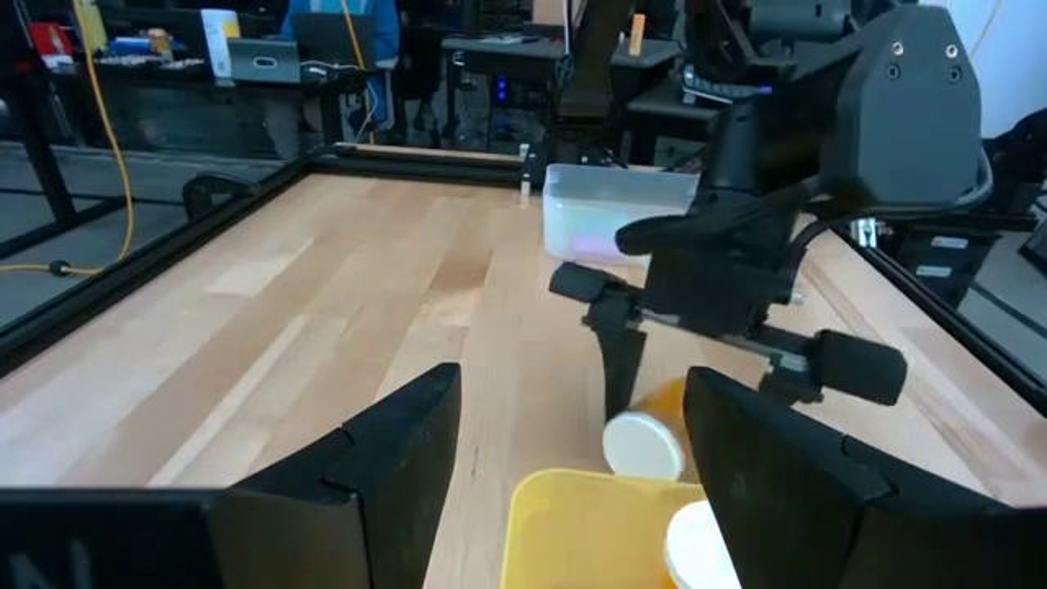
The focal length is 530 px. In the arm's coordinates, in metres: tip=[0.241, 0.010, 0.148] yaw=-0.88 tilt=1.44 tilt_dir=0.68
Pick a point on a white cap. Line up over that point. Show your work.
White cap: pixel (642, 444)
Going straight down, the gripper lands: below the picture
Error right in the picture ~ 0.062 m
Error up in the picture ~ 0.137 m
Picture right, in the arm's axes = (cos(yaw), sin(yaw)) = (cos(-0.88), sin(-0.88)) = (0.637, -0.771)
Picture up, in the arm's axes = (-sin(yaw), cos(yaw)) = (0.771, 0.637)
Move = error right * picture right + error up * picture up = 0.062 * (0.637, -0.771) + 0.137 * (0.771, 0.637) = (0.145, 0.039) m
Target = tip + move = (0.241, 0.010) + (0.145, 0.039) = (0.386, 0.049) m
Distance to move = sqrt(0.145**2 + 0.039**2) = 0.150 m
Already lined up (within 0.02 m)? 0.150 >= 0.02, so no
